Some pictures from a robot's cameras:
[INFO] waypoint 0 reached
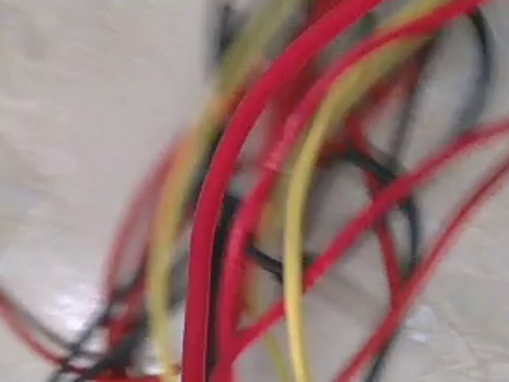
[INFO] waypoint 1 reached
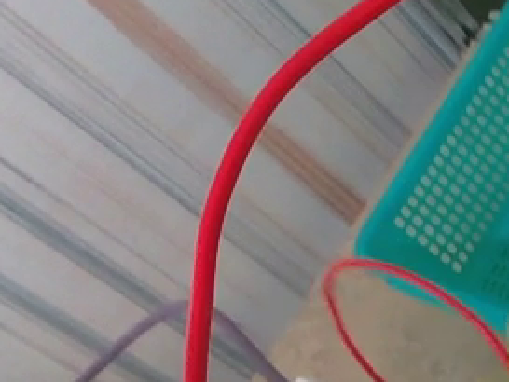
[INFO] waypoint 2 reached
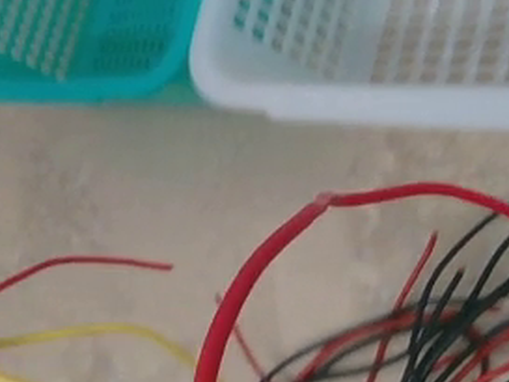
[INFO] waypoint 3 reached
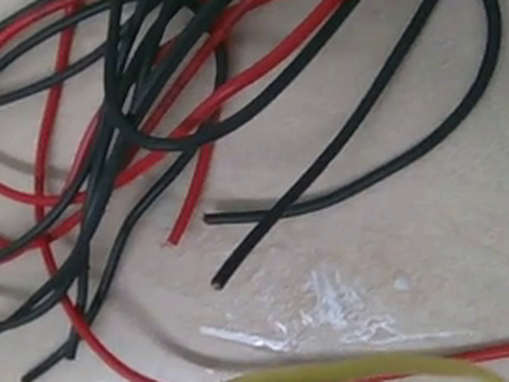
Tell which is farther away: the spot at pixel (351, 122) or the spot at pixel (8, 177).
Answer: The spot at pixel (8, 177) is further away.
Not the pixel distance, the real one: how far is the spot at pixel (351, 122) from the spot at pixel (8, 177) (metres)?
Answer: 0.11 meters
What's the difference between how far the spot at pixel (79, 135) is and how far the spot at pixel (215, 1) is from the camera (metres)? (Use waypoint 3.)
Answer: It's 0.04 meters deeper.
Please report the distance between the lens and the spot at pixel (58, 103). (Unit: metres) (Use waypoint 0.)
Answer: Depth: 0.24 meters.
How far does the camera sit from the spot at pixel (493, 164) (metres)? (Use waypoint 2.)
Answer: Close to 0.39 meters.
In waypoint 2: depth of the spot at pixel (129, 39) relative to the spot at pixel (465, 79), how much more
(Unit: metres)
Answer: The spot at pixel (129, 39) is farther by 0.19 meters.
